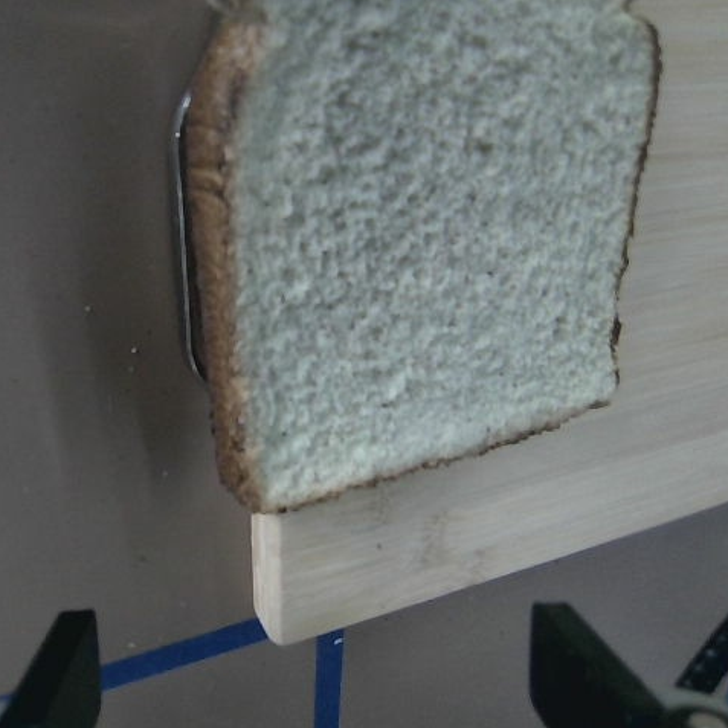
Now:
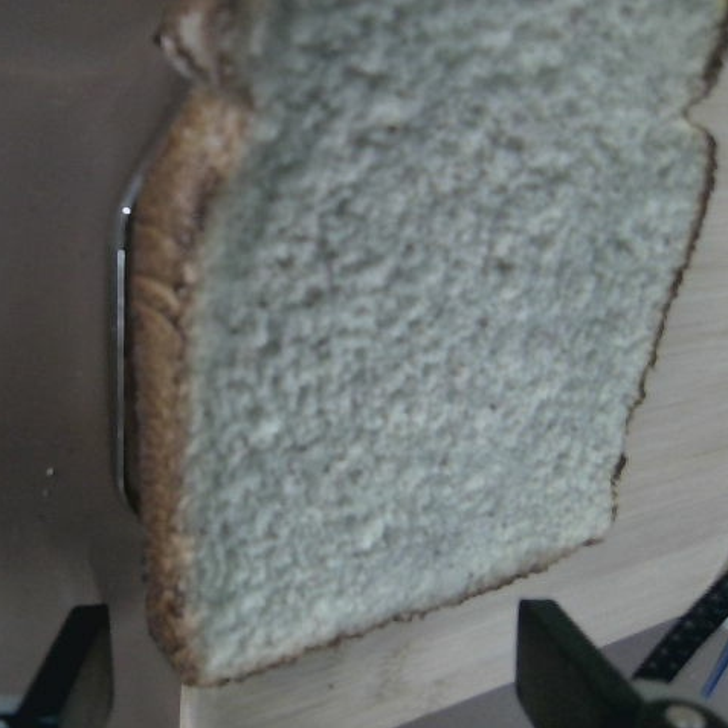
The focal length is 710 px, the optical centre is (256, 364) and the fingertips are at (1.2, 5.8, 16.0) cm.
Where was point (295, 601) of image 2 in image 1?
[336, 444]
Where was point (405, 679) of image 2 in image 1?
[447, 547]
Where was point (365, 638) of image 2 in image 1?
[399, 484]
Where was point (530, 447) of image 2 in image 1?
[528, 311]
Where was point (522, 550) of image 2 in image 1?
[534, 408]
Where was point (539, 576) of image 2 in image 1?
[553, 435]
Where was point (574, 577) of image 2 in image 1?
[597, 456]
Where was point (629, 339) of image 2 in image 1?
[607, 211]
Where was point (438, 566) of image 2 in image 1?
[458, 420]
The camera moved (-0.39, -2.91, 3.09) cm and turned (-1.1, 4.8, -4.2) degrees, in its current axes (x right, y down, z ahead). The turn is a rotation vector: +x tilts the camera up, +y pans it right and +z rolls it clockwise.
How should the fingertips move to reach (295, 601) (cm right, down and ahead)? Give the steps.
Same point in image 1: (336, 444)
Lens distortion: small
With the camera's turn undone = (336, 444) rotated by (1.1, -4.8, 4.2) degrees = (271, 433)
Disparity in y = 433 - 601 = -168 px
Pixels from centre = 433 - 364 = 69 px
Depth = (focal length * move down - pixels from centre * move ahead) / disparity = (710 * (-2.91) - 69 * 3.09) / (-168) = (-2066.1 - 213.21) / (-168) = -2279.31 / (-168) = 13.6 cm
Right of the camera = (x - centre x) * depth / focal length = (295 - 256) * 13.6 / 710 = 0.7 cm
Down from the camera = (y - centre y) * depth / focal length = (601 - 364) * 13.6 / 710 = 4.5 cm
Offset = (right, down, depth) - fingertips = (0.7, 4.5, 13.6) - (1.2, 5.8, 16.0) = (-0.5, -1.3, -2.4) cm
If I closed now, would that point be between the fingertips? maybe
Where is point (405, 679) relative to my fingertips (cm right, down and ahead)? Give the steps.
Same point in image 1: (447, 547)
Lens distortion: small
With the camera's turn undone = (447, 547) rotated by (1.1, -4.8, 4.2) degrees = (371, 540)
Disparity in y = 540 - 679 = -139 px
Pixels from centre = 540 - 364 = 176 px
Depth = (focal length * move down - pixels from centre * move ahead) / disparity = (710 * (-2.91) - 176 * 3.09) / (-139) = (-2066.1 - 543.84) / (-139) = -2609.94 / (-139) = 18.8 cm
Right of the camera = (x - centre x) * depth / focal length = (405 - 256) * 18.8 / 710 = 3.9 cm
Down from the camera = (y - centre y) * depth / focal length = (679 - 364) * 18.8 / 710 = 8.3 cm
Offset = (right, down, depth) - fingertips = (3.9, 8.3, 18.8) - (1.2, 5.8, 16.0) = (2.7, 2.5, 2.8) cm
If I closed now, would that point be between the fingertips? no
